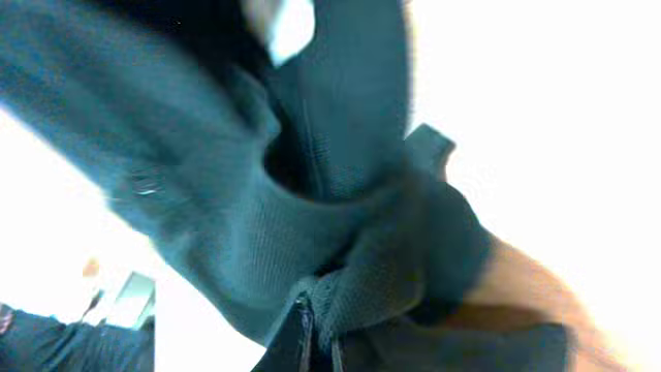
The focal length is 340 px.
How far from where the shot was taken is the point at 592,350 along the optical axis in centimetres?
18.0

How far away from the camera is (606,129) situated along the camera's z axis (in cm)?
22.6

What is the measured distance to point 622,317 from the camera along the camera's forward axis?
0.177 meters

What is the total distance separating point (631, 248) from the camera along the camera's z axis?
0.615ft

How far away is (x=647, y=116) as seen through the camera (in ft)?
0.697

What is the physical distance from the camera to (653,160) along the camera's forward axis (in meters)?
0.199

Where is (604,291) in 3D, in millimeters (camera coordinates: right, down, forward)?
(157, 60, 187)

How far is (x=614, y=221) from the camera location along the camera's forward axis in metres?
0.199

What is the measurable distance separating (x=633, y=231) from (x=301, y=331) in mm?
218

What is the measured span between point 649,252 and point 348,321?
0.203 meters

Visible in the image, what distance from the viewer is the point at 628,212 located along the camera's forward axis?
0.196 meters

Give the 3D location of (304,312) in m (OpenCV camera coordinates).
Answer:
(-0.005, 0.029, 0.077)

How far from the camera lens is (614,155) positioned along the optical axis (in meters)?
0.215

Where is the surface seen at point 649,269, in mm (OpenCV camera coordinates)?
(173, 45, 179)
